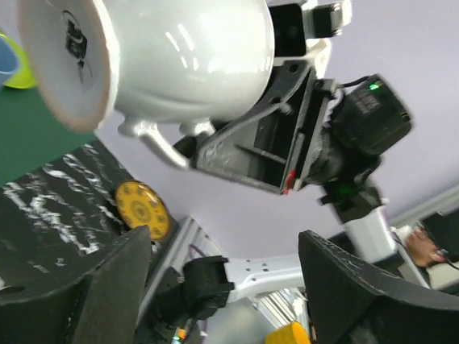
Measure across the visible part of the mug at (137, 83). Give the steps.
Actual size ~ 11.4 cm
Opposite edges: (39, 83), (266, 83)
Apparent size = 266 - 39 = 227 px
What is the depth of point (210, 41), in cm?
13.9
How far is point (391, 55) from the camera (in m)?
0.615
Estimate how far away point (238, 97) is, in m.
0.165
